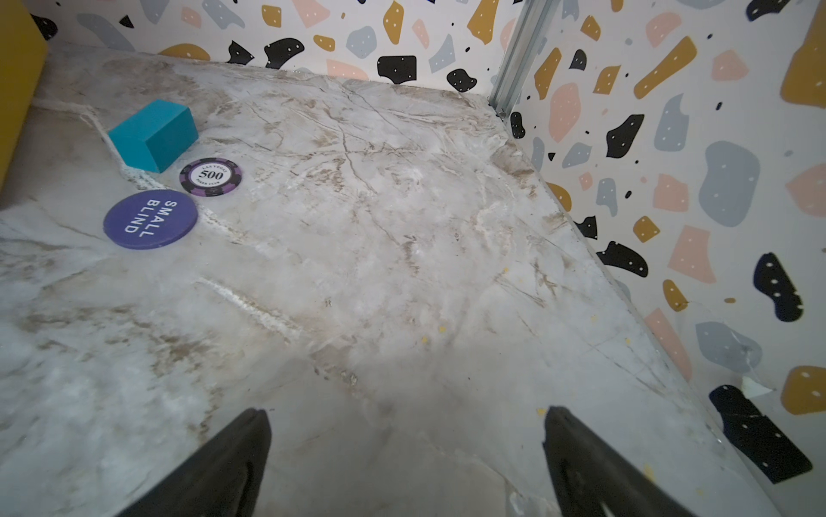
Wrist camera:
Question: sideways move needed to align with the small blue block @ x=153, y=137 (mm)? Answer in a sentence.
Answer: For the fingers to line up with the small blue block @ x=153, y=137, the hand should shift 177 mm left.

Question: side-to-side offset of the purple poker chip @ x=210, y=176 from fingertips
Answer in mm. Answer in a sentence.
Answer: The side-to-side move that centers the gripper on the purple poker chip @ x=210, y=176 is 149 mm left.

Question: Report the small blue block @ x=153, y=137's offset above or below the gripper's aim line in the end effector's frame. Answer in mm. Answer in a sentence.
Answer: The TCP, moving up or down in the gripper's frame to center on the small blue block @ x=153, y=137, needs to go 67 mm up.

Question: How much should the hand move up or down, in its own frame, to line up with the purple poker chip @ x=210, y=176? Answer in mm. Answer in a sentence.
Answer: The TCP, moving up or down in the gripper's own frame to center on the purple poker chip @ x=210, y=176, needs to go 41 mm up.

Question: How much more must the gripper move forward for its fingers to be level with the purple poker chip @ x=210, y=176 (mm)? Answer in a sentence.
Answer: To be level with the purple poker chip @ x=210, y=176, the gripper must still advance 155 mm.

